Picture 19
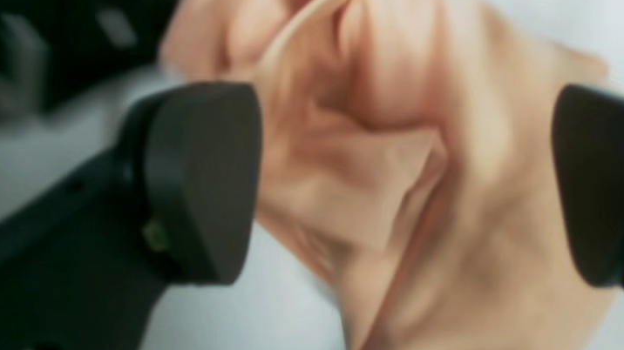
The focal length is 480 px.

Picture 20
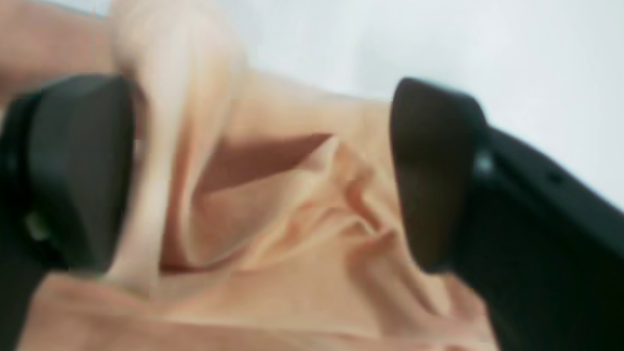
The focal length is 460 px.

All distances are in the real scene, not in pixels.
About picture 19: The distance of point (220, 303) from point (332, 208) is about 8 cm.
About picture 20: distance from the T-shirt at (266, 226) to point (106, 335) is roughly 10 cm
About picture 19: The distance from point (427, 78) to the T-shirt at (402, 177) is 5 cm.
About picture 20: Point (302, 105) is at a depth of 22 cm.
